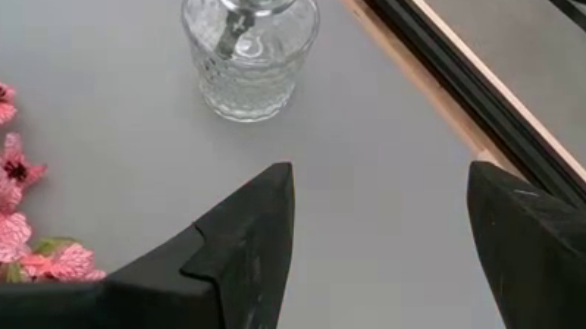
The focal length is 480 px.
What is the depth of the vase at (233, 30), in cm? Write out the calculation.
True size: about 7.0 cm
Endpoints: (183, 9), (305, 60)
Apparent size = sqrt((305 - 183)^2 + (60 - 9)^2) = 132 px
Depth = focal length * true size / apparent size = 480 * 7.0 / 132 = 25.5 cm
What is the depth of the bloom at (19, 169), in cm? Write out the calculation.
True size: about 2.4 cm
Endpoints: (3, 150), (32, 183)
Apparent size = sqrt((32 - 3)^2 + (183 - 150)^2) = 44 px
Depth = focal length * true size / apparent size = 480 * 2.4 / 44 = 26.2 cm
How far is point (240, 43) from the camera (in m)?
0.243
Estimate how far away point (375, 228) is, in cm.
28.7
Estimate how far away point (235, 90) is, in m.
0.273
